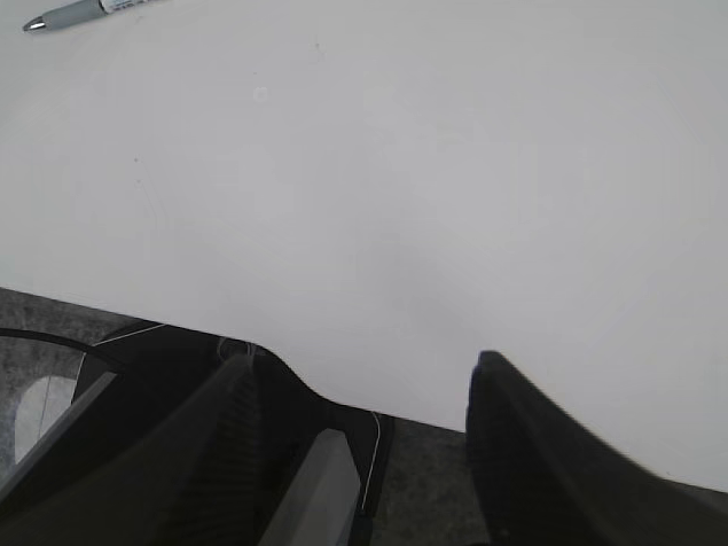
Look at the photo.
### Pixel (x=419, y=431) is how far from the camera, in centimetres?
107.6

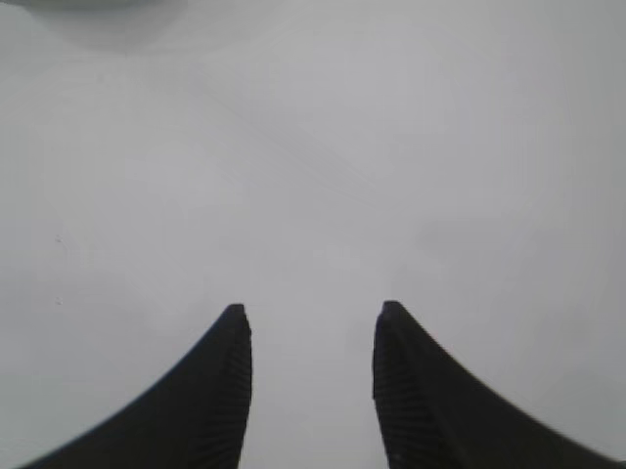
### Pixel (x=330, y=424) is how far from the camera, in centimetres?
34.3

